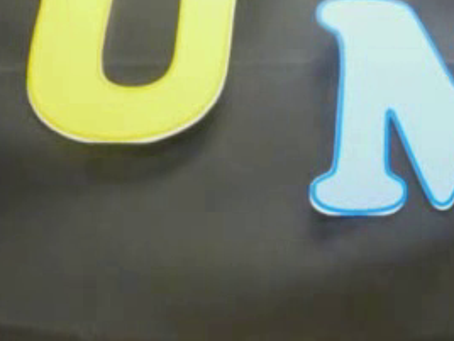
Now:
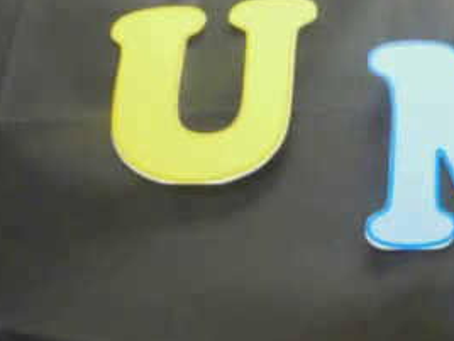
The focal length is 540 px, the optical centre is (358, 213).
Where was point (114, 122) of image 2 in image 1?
[30, 75]
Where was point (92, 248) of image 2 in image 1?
[4, 216]
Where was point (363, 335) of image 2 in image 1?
[304, 308]
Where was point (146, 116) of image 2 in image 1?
[67, 68]
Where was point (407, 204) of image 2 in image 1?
[354, 166]
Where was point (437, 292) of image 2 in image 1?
[384, 261]
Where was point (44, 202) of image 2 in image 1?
out of view
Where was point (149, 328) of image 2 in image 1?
[70, 305]
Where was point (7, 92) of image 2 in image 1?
out of view
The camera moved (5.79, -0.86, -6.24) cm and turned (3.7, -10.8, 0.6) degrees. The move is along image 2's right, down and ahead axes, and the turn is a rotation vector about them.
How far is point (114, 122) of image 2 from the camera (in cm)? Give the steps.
Same point in image 1: (30, 75)
Lens distortion: too large to triangulate
Depth ≈ 82.3 cm
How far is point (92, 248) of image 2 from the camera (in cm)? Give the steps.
Same point in image 1: (4, 216)
Lens distortion: too large to triangulate
Depth ≈ 82.1 cm
